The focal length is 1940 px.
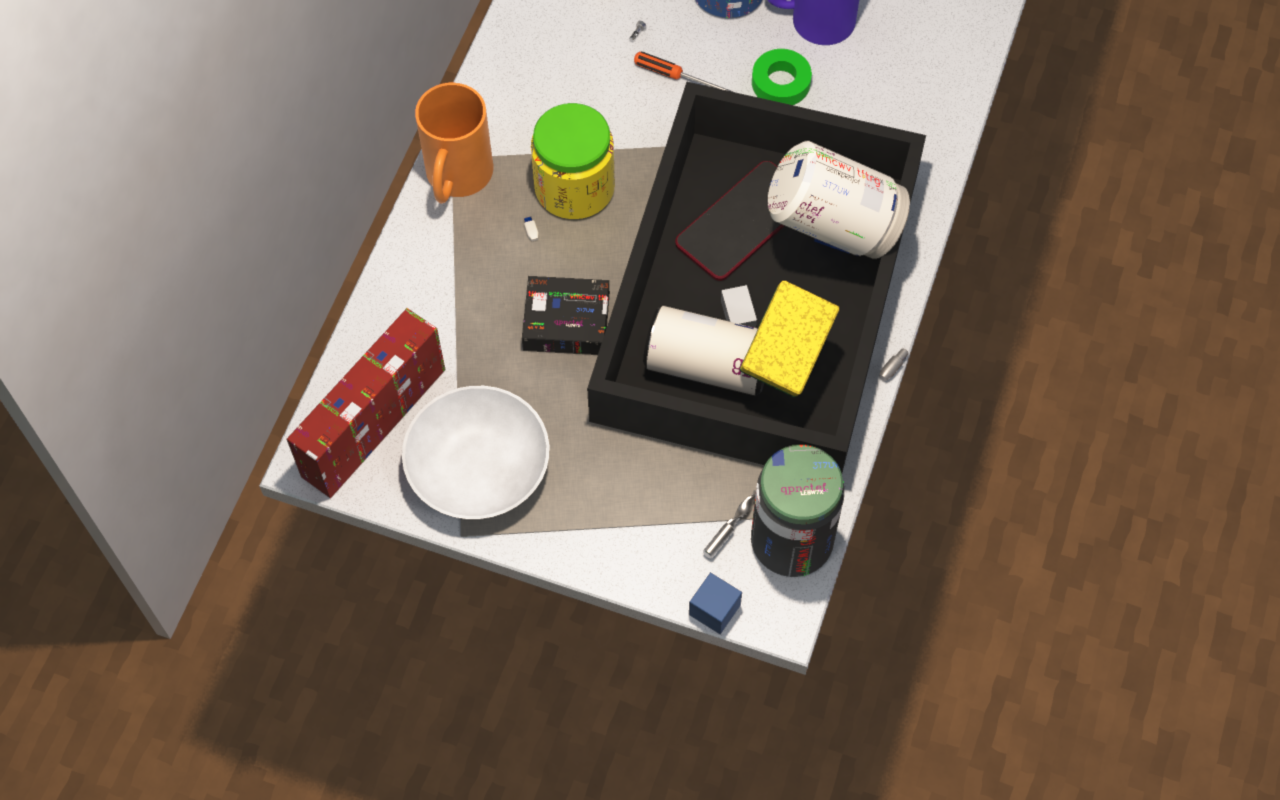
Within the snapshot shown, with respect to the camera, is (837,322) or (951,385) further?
(951,385)

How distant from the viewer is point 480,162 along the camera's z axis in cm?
204.4

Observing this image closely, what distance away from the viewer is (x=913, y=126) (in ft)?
6.970

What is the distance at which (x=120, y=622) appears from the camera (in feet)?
8.441

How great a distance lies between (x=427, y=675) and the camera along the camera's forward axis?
2538 mm

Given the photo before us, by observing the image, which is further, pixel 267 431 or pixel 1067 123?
pixel 1067 123

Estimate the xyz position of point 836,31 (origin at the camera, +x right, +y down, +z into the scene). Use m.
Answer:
(0.219, -0.410, 2.154)

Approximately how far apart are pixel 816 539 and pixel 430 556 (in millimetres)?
930

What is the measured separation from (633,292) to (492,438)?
204 millimetres

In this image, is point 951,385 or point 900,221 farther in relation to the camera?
point 951,385

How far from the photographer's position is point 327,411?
186.9 centimetres

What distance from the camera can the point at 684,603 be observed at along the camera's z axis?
187.6 cm

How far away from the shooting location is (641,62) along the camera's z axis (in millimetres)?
2149

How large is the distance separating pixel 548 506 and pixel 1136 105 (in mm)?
1435

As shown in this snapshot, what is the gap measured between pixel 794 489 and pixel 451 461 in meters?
0.370

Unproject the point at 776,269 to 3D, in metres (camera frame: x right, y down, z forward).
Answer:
(0.144, -0.137, 2.037)

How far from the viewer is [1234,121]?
292.6cm
